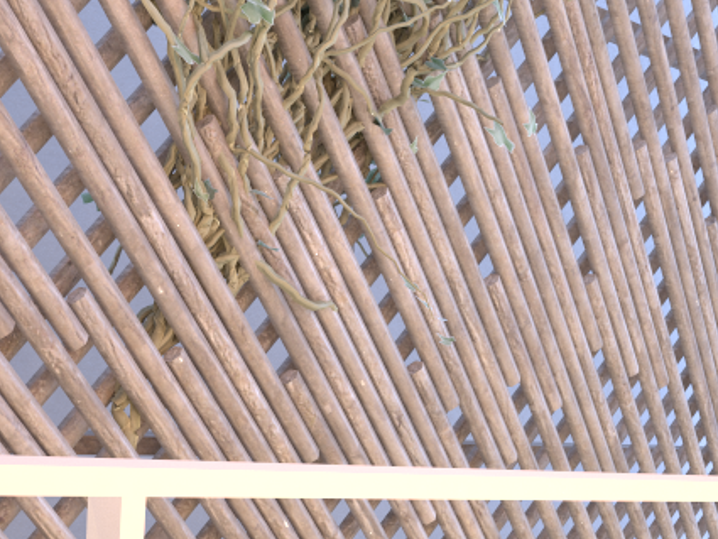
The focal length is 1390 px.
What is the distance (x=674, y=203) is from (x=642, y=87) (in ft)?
0.85

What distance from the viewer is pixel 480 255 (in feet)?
9.01

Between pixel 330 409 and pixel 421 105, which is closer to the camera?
pixel 330 409

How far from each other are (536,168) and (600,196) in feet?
0.67

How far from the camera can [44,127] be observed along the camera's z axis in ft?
6.74

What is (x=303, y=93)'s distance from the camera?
2.34 m

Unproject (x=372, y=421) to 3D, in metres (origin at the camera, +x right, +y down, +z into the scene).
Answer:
(0.02, 0.24, 2.50)

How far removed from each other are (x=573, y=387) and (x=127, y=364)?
3.73 ft

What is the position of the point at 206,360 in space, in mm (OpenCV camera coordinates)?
(-225, 128, 2198)

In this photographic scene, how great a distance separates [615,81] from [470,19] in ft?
1.43

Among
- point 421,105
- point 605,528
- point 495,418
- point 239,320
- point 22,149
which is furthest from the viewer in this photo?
point 421,105

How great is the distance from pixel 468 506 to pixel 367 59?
78 cm

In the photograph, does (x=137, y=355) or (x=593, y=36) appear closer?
(x=137, y=355)

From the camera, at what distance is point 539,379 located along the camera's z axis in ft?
9.32

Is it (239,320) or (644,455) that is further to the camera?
(644,455)

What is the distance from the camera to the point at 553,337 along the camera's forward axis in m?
2.84

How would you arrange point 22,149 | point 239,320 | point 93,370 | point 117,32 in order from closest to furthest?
point 22,149, point 117,32, point 239,320, point 93,370

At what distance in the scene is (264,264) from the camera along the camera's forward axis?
2.26 meters

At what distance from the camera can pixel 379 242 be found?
246cm

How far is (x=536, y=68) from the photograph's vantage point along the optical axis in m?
2.73

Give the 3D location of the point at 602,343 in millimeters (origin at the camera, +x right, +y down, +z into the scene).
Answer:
(485, 141, 2965)

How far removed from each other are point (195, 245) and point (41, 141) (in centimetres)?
25

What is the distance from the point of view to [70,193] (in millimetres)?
2083
